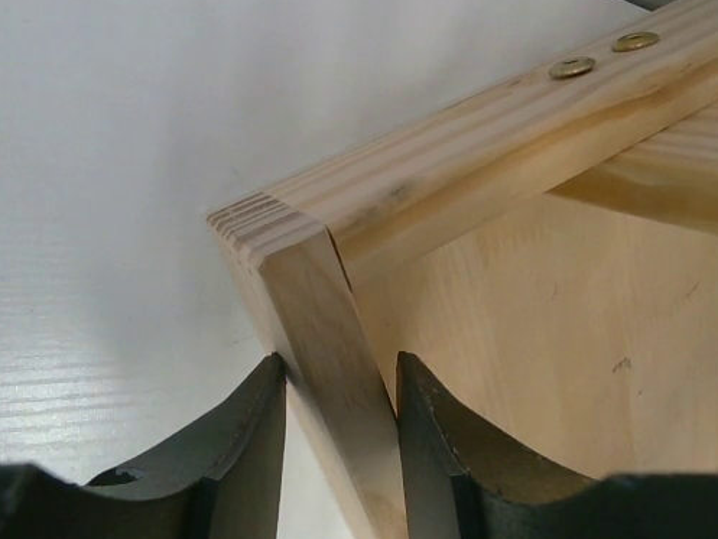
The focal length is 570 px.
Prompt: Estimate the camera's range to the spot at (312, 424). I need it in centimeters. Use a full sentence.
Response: The distance from the camera to the spot at (312, 424) is 15.0cm.

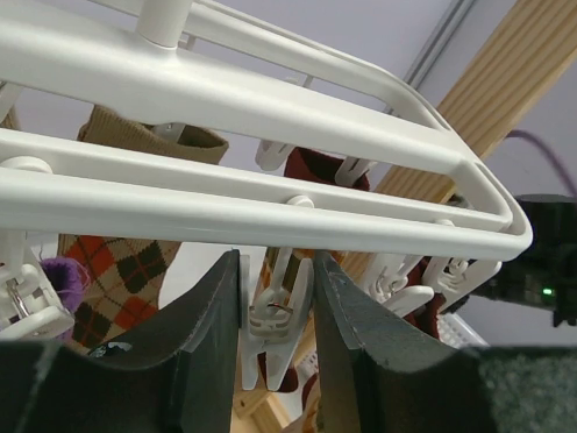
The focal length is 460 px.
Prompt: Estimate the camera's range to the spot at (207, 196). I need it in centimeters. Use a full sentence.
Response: The distance from the camera to the spot at (207, 196) is 10.2cm.

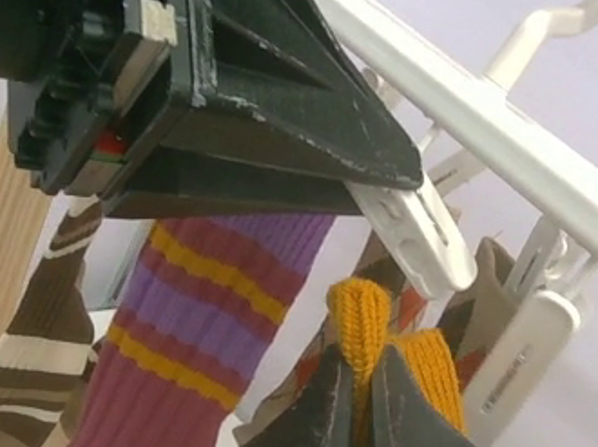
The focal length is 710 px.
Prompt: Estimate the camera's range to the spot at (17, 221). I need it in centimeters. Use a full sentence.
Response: The distance from the camera to the spot at (17, 221) is 55.8cm.

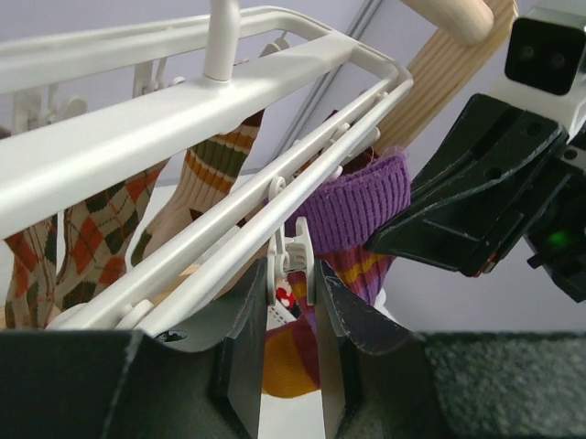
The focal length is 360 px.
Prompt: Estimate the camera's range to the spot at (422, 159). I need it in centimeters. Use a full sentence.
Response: The distance from the camera to the spot at (422, 159) is 87.3cm.

